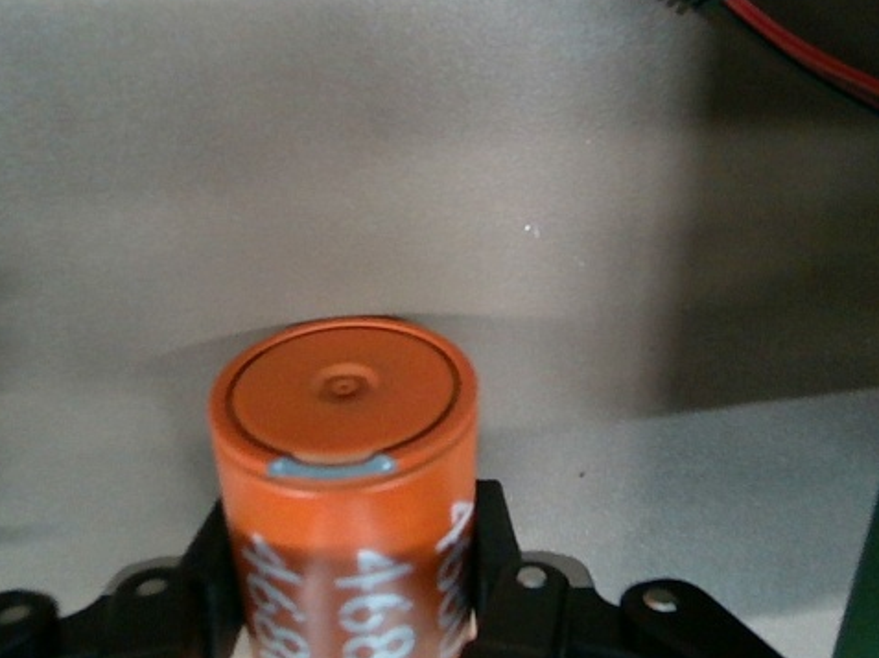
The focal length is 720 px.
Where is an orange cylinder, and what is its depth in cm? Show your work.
Location: (343, 421)
Edge pixels: (223, 501), (472, 501)
Size in the image = 472 - 223 = 249 px
Real size ~ 4.2 cm
Depth = focal length * real size / size in the image = 720 * 4.2 / 249 = 12.1 cm
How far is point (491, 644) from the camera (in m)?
0.092
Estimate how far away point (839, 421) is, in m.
0.164
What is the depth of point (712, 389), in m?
0.159
